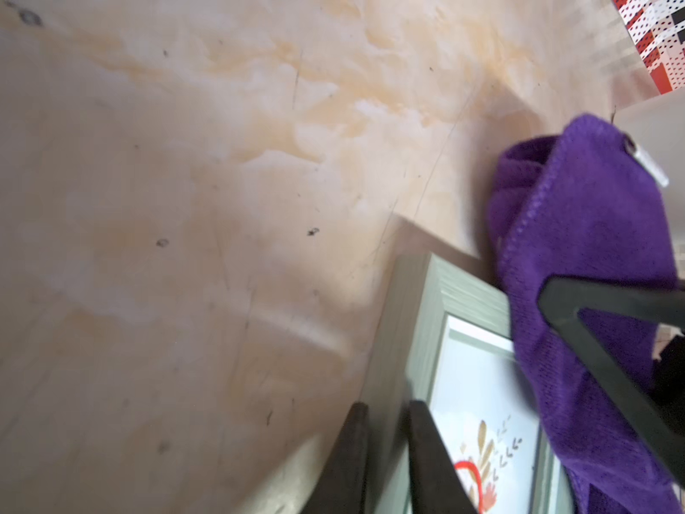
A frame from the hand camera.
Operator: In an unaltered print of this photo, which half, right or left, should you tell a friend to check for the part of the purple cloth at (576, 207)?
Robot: right
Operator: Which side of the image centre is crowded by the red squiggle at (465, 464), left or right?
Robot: right
